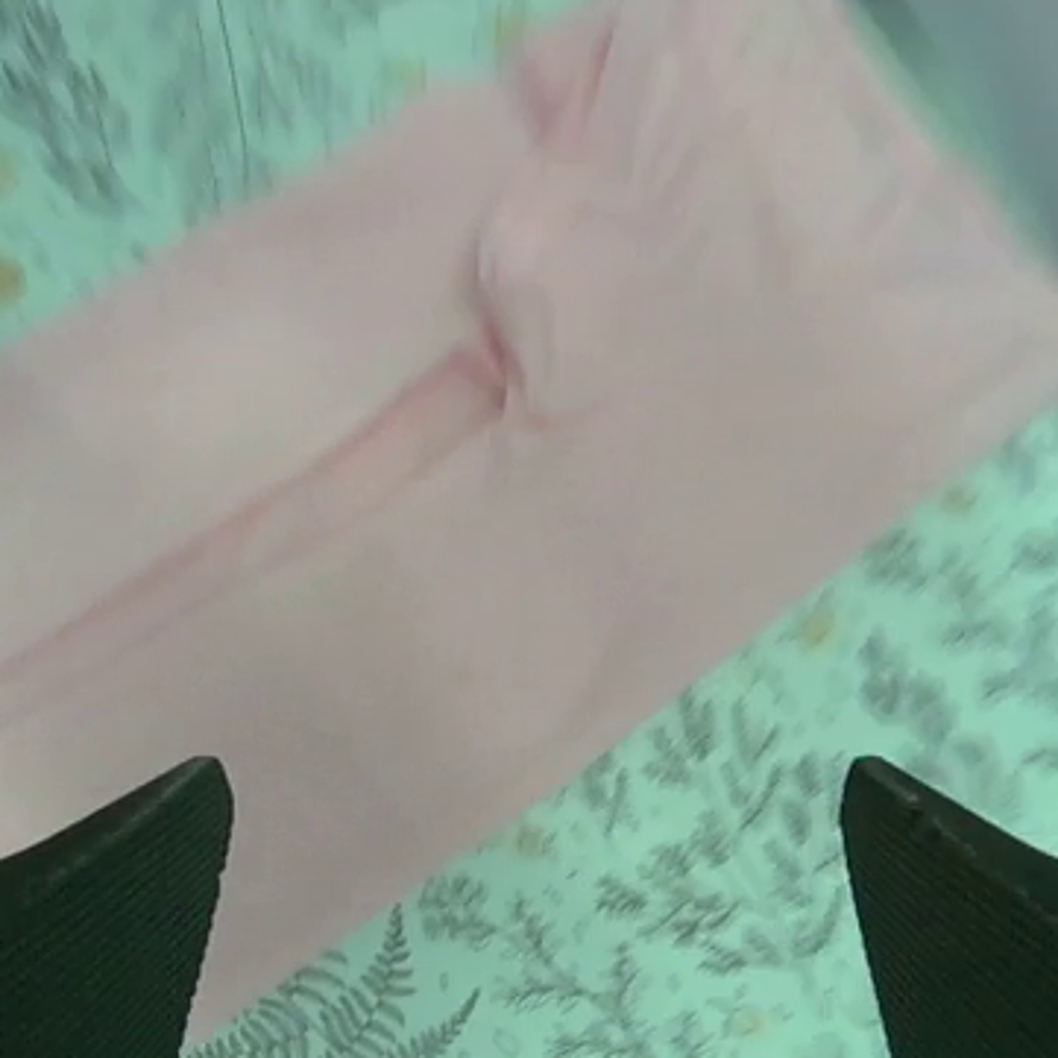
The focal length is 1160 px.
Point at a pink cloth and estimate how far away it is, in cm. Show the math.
Pixel: (388, 496)
Endpoints: (129, 282), (473, 842)
Size in the image = sqrt((473 - 129)^2 + (842 - 282)^2) = 657 px
Actual size: about 22.7 cm
Distance from the camera = focal length * actual size / size in the image = 1160 * 22.7 / 657 = 40.1 cm
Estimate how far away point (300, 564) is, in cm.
39.5
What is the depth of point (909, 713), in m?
0.417
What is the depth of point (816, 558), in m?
0.419
